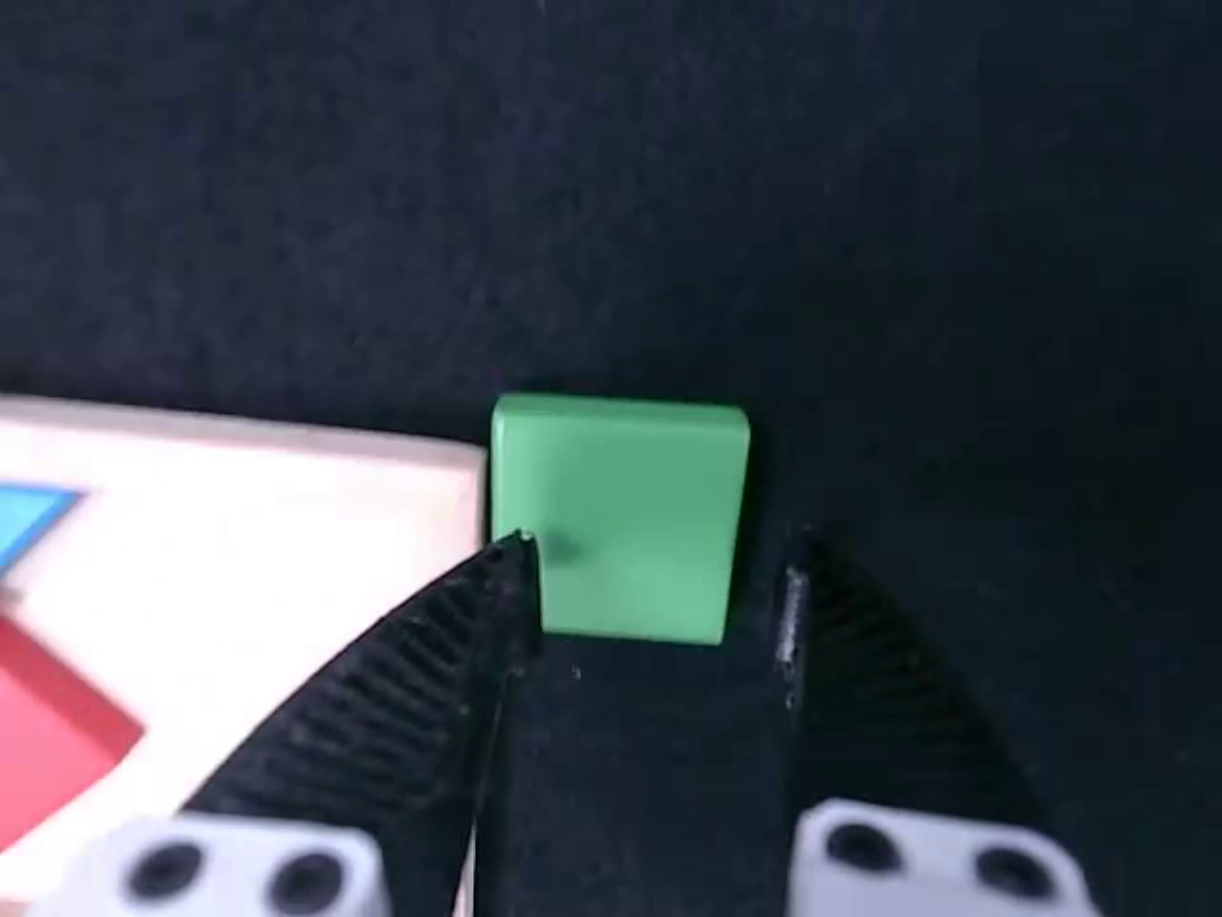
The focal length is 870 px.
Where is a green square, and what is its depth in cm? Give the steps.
Location: (625, 488)
Opposite edges: (494, 509), (736, 526)
Apparent size = √((736 − 494)² + (526 − 509)²) = 243 px
Physical size ≈ 3.6 cm
Distance from the camera = focal length × physical size ÷ apparent size = 870 × 3.6 ÷ 243 = 12.9 cm
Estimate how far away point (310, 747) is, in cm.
8.9
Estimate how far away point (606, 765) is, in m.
0.154
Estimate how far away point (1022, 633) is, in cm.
13.9
